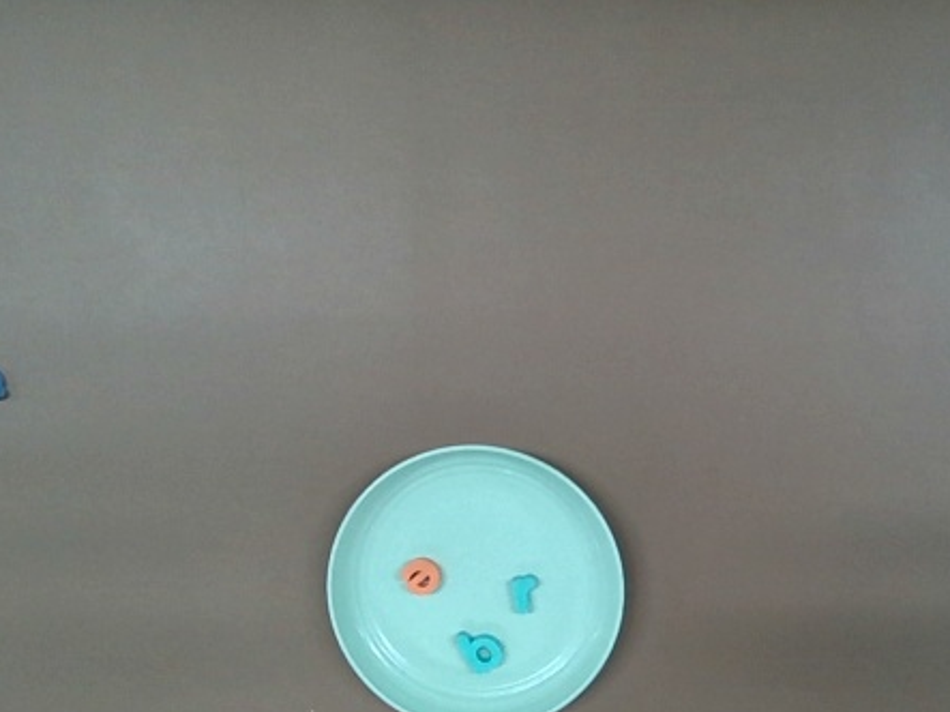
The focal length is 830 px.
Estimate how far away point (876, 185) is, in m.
0.53
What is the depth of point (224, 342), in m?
0.56
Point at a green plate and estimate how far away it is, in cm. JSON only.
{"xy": [483, 505], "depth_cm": 56.3}
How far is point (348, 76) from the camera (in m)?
0.54
